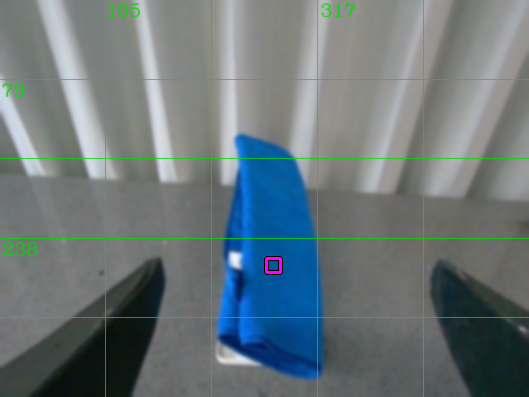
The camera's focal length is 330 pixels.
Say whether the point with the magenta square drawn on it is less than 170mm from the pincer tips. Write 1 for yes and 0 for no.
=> 0
